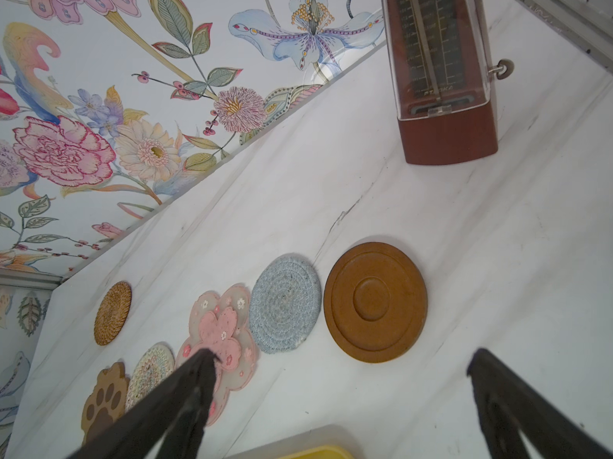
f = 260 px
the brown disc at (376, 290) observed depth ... 26.4 cm
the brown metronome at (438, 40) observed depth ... 19.2 cm
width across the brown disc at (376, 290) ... 10.6 cm
